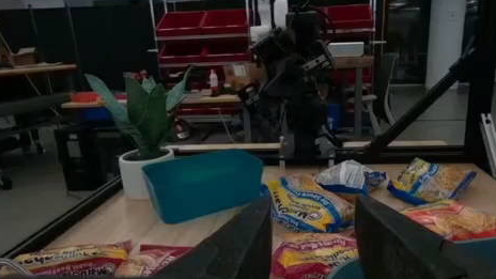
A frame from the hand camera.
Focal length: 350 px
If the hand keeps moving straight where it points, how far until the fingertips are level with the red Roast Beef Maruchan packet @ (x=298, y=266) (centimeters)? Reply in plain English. 18 cm in the pointing direction.
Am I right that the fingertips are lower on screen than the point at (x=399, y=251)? No.
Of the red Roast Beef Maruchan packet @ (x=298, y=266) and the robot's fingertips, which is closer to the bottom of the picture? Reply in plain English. The red Roast Beef Maruchan packet @ (x=298, y=266) is nearer the bottom of the picture than the robot's fingertips.
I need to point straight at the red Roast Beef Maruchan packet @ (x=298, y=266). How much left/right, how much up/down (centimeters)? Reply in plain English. Go 0 cm to the left and 16 cm down.
